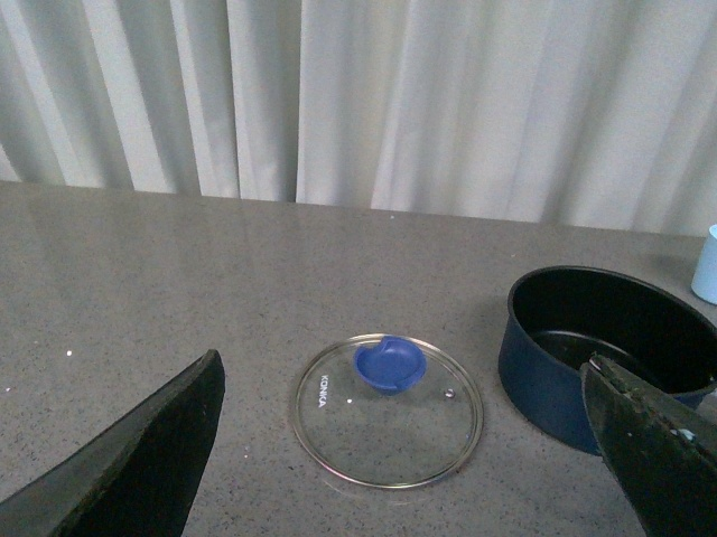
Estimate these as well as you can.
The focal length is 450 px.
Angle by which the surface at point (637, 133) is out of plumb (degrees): 4°
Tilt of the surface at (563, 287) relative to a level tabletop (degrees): 88°
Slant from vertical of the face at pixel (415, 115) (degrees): 3°
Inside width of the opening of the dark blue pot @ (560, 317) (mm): 154mm
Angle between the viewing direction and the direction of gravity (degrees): 59°
